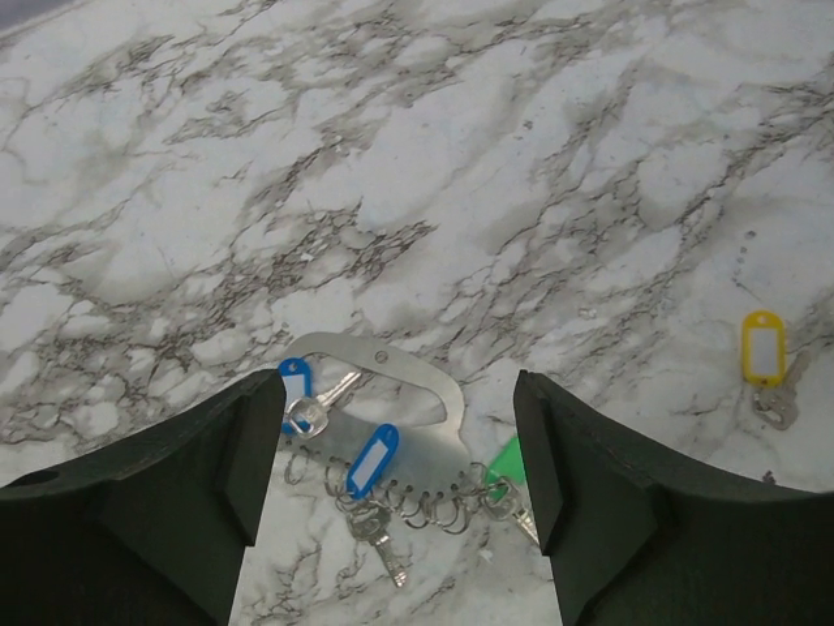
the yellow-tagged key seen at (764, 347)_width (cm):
3
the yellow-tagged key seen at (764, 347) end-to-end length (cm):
5
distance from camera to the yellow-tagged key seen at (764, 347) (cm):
31
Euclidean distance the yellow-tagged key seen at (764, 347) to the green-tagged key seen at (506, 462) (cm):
17
